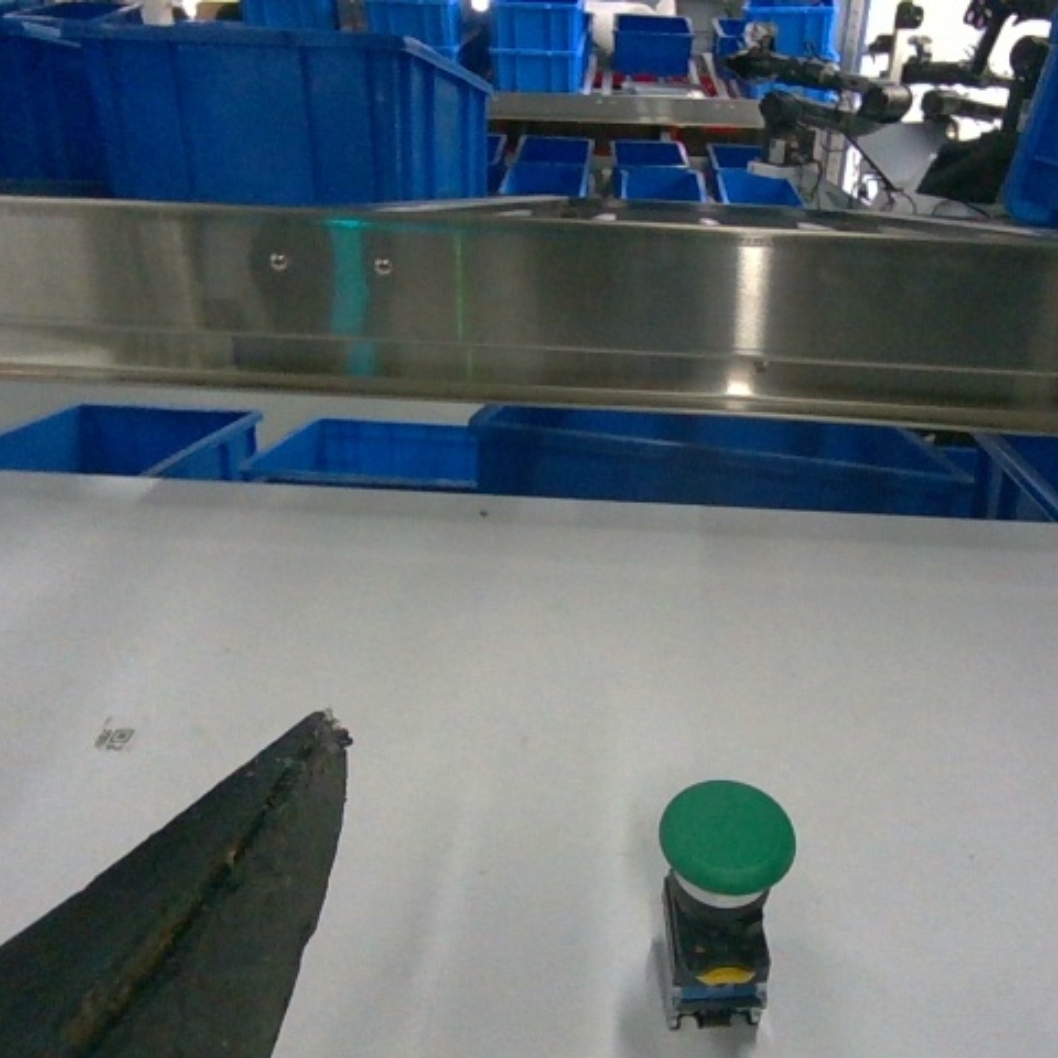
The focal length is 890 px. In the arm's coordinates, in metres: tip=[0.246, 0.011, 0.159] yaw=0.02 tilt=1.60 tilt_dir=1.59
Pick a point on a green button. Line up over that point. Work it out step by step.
Green button: at (724, 884)
Where the gripper would land: below the picture
Error right in the picture ≈ 0.020 m
Error up in the picture ≈ 0.085 m
Picture right, in the arm's axes = (cos(yaw), sin(yaw)) = (cos(0.02), sin(0.02)) = (1.000, 0.020)
Picture up, in the arm's axes = (-sin(yaw), cos(yaw)) = (-0.020, 1.000)
Move = error right · picture right + error up · picture up = 0.020 · (1.000, 0.020) + 0.085 · (-0.020, 1.000) = (0.018, 0.085) m
Goal = tip + move = (0.246, 0.011) + (0.018, 0.085) = (0.264, 0.096) m
Distance to move = √(0.018² + 0.085²) = 0.087 m
Lined up already (within 0.02 m)? 0.087 ≥ 0.02, so no
